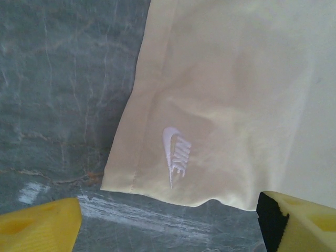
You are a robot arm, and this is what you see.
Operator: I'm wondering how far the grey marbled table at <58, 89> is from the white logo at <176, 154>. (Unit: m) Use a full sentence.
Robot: As the crow flies, the white logo at <176, 154> to the grey marbled table at <58, 89> is 0.099 meters.
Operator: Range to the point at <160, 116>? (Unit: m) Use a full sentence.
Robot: The camera sees the point at <160, 116> at a depth of 0.164 meters.
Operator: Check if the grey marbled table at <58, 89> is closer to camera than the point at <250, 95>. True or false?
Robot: True.
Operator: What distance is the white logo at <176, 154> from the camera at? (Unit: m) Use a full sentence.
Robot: The distance between the lens and the white logo at <176, 154> is 0.161 meters.
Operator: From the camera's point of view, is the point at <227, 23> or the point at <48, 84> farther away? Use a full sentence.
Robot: Comparing the point at <227, 23> and the point at <48, 84>, the more distant object is the point at <227, 23>.
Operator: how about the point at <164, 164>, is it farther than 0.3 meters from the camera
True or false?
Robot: False.
